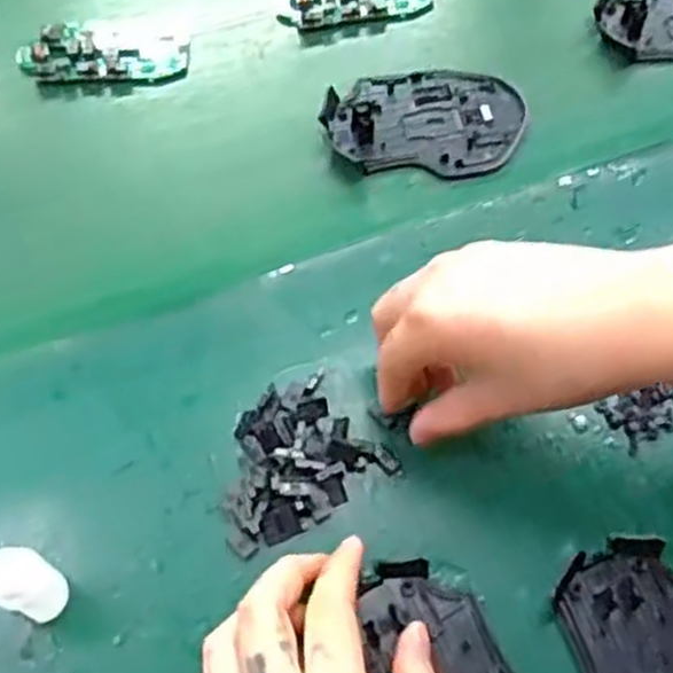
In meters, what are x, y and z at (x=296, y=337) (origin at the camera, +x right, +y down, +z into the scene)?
(-0.020, 0.000, 0.439)

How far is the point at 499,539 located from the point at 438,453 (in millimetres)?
46

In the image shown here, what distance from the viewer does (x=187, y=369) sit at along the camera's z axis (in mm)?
431

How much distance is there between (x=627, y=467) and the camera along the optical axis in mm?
418

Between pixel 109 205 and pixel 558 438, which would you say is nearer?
pixel 558 438

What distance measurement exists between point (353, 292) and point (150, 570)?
0.531ft

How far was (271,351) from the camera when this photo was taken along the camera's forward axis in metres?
0.436

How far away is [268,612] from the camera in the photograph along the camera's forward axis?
13.63 inches

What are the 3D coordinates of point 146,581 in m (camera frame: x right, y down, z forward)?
(-0.083, 0.106, 0.397)

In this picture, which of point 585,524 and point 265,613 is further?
point 585,524

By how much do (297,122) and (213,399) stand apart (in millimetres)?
172

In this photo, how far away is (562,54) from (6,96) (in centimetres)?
33.9

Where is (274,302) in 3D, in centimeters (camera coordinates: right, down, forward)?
(-3.1, -1.8, 44.8)

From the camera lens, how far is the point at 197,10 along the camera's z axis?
1.786 feet

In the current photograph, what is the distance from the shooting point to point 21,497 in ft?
1.347

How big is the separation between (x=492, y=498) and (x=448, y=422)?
0.183ft

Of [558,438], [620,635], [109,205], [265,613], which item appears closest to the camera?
[265,613]

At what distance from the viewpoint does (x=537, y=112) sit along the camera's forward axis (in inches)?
20.21

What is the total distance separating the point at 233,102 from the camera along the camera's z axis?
0.509 metres

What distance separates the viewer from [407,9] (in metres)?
0.542

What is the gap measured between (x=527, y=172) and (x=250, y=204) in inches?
6.14

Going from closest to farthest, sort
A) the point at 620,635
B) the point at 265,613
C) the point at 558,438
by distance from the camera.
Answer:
the point at 265,613 < the point at 620,635 < the point at 558,438

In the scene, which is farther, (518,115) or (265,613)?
(518,115)
